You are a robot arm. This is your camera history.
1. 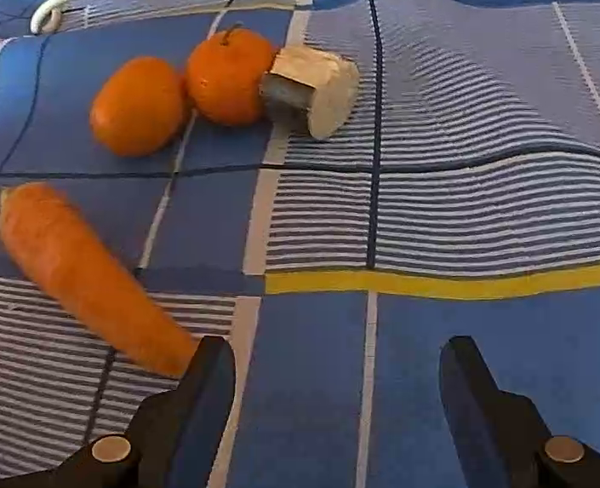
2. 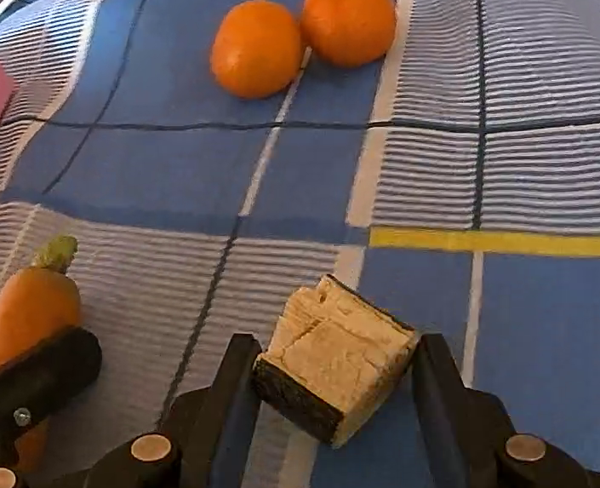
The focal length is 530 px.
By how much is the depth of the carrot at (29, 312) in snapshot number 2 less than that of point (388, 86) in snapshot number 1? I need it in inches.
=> 2.3 inches
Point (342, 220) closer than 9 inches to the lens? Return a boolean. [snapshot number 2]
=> true
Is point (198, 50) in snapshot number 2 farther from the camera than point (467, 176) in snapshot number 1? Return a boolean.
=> true
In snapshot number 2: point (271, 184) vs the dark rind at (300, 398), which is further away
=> point (271, 184)
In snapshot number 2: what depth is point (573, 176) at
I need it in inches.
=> approximately 5.8 inches
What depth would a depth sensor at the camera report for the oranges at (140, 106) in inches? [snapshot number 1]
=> approximately 7.2 inches
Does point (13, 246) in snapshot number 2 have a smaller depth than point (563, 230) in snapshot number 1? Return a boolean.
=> false
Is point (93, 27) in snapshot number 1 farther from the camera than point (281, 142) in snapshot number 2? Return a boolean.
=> true
